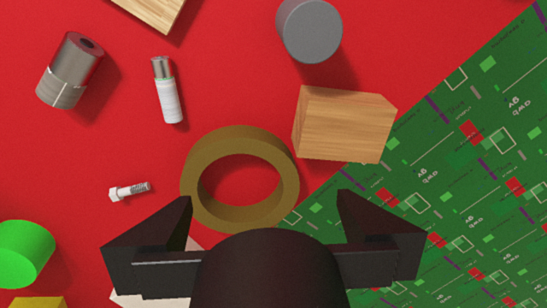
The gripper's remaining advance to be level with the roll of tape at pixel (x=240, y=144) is 9 cm.
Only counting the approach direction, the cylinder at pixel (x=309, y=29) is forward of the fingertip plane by 5 cm.
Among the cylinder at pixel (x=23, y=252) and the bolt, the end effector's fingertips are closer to the bolt.
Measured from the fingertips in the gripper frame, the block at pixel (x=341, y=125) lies 6 cm to the right, 1 cm up and 8 cm forward.
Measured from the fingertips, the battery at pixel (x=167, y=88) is 12 cm away.
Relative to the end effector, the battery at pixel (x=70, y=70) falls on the left.
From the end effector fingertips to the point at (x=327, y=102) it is 10 cm.
